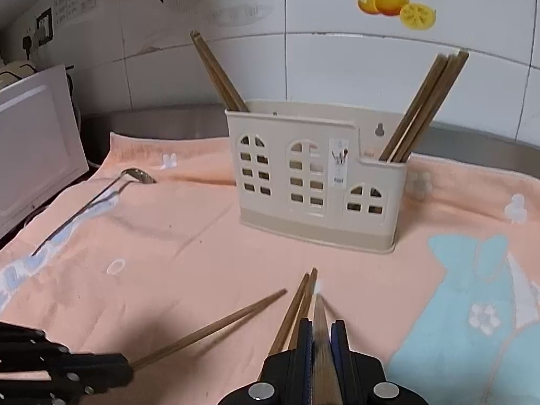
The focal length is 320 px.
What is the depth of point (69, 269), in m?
0.32
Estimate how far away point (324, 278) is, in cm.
32.5
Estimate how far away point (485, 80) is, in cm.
33.4
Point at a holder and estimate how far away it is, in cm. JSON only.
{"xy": [313, 176], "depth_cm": 32.1}
